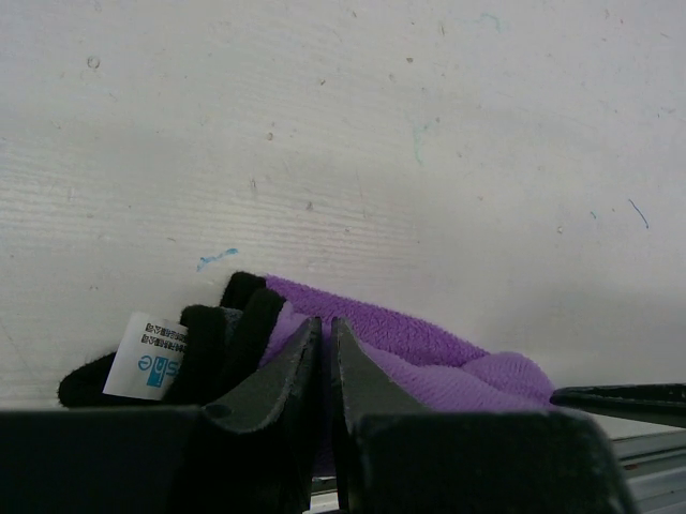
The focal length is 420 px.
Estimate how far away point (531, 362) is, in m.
0.168
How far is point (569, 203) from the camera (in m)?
0.237
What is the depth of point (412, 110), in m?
0.199
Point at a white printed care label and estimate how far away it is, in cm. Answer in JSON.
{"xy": [148, 358], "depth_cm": 10.3}
